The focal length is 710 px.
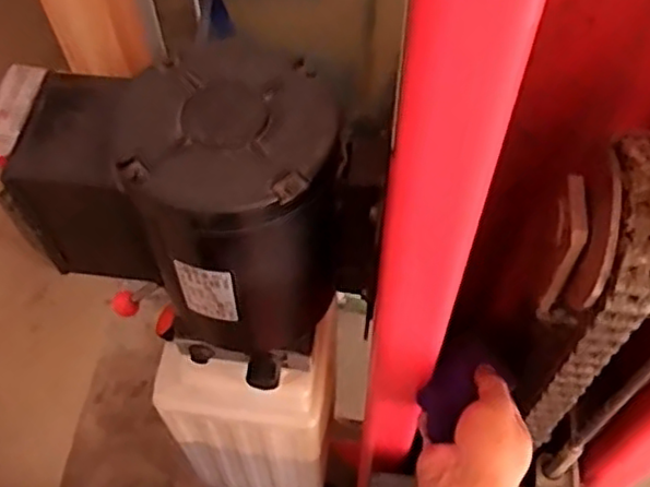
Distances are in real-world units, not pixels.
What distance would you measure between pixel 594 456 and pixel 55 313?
1.309 metres

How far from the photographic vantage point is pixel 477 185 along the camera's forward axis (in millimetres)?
372

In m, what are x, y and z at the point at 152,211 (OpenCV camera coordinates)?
(-0.116, -0.022, 0.478)

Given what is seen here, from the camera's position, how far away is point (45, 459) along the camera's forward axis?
4.989 feet

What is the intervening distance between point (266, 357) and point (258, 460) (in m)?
0.273

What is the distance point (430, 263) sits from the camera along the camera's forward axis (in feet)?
1.417

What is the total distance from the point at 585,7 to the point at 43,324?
1459 millimetres

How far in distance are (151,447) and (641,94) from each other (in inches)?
52.29

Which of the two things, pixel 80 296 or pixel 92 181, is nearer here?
pixel 92 181

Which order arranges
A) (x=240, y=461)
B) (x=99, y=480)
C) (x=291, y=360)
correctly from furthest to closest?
1. (x=99, y=480)
2. (x=240, y=461)
3. (x=291, y=360)

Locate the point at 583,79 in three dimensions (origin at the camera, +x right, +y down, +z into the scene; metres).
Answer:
(0.187, -0.119, 0.522)

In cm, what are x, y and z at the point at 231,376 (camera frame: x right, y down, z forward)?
(-9.6, 13.5, 72.4)

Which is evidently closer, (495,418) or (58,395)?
(495,418)

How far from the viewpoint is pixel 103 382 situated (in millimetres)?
1583

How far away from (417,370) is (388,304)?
0.100 meters

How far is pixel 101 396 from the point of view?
1.577 m

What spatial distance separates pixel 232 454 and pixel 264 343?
304 mm

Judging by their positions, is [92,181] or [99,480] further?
[99,480]

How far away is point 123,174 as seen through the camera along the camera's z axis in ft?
1.549

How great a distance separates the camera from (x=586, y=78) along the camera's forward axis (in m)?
0.521

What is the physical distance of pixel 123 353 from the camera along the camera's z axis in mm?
1604

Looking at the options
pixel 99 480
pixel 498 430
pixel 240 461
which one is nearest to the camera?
pixel 498 430

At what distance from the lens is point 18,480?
1499mm
